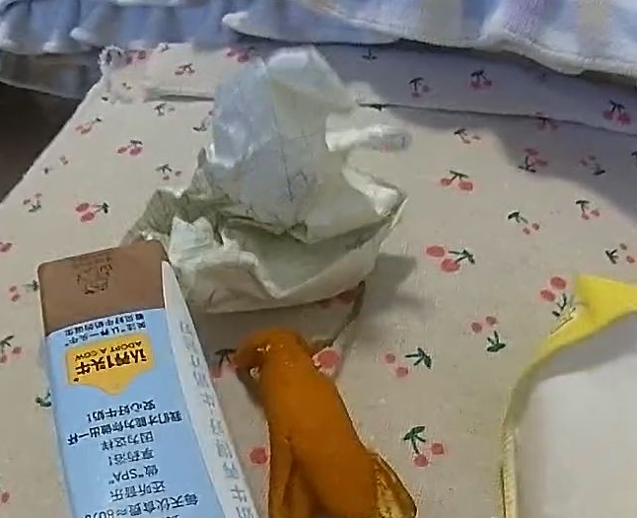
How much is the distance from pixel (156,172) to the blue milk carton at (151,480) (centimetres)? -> 19.1
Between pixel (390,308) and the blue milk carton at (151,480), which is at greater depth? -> pixel (390,308)
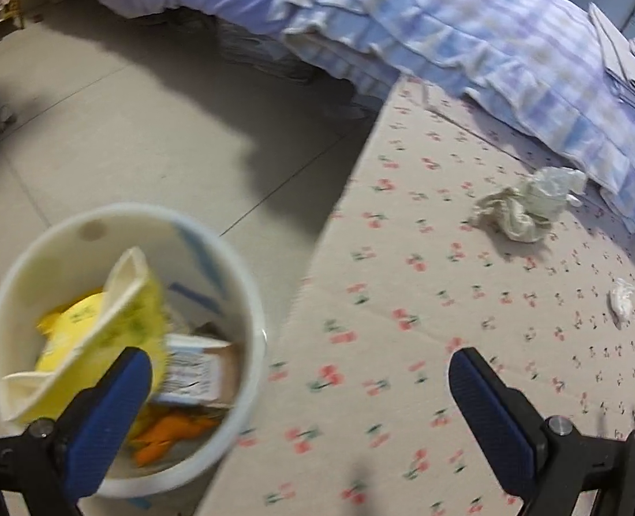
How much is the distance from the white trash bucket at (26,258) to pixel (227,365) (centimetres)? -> 16.3
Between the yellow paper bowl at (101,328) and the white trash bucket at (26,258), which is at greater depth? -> white trash bucket
